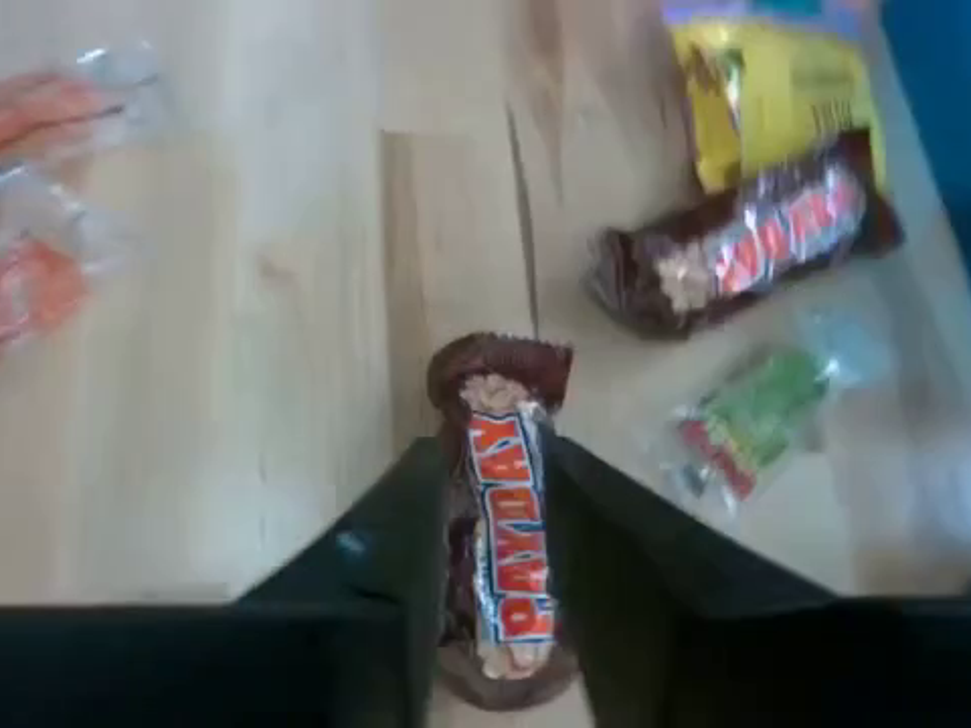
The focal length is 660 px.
The gap between the jaw tips and the dark brown candy bar at 802,219 is about 0.141 metres.
Your fingertips get to the yellow packet if you move the hand 0.102 metres to the right, 0.069 metres up and 0.150 metres forward.
